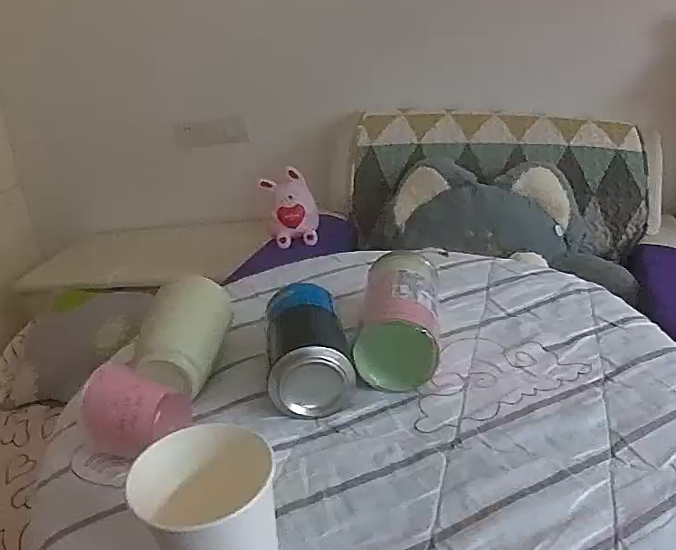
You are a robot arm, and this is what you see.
[request] For this image, is point column 547, row 313 less than 30 cm away from the camera? Return a boolean.
[reply] false
[request] Identify the one closer to the camera: point column 161, row 423 or point column 90, row 66.
[reply] Going with point column 161, row 423.
[request] Tell me the distance from the viewpoint to point column 511, row 200. Use centimetres.
[reply] Around 107.3 cm.
